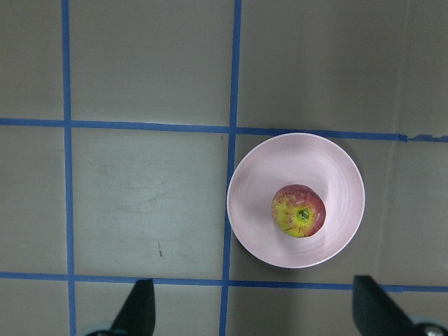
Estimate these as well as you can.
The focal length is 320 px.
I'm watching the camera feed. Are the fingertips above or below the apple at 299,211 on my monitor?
Below.
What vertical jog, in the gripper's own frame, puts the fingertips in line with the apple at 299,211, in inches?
Down by 1.0 in.
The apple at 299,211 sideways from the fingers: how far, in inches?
Right by 3.2 in.
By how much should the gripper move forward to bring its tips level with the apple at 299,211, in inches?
Around 10.2 in.
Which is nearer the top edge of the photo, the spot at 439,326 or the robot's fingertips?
The robot's fingertips.
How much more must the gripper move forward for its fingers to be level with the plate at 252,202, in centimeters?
Around 32.8 cm.
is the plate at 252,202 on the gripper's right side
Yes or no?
Yes.
